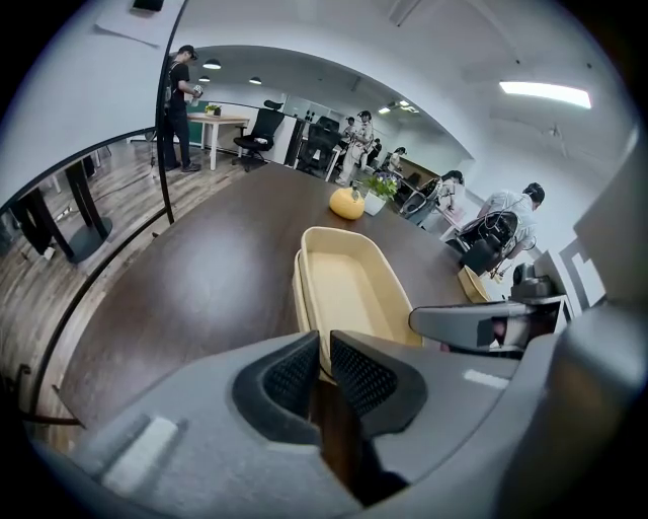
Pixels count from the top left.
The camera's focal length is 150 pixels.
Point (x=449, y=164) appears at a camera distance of 2722 mm.
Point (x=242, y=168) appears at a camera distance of 2004 mm.
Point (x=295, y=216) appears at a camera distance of 323 mm.
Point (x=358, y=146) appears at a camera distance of 2495 mm.
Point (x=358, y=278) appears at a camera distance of 192 mm.
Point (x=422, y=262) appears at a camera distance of 421 mm.
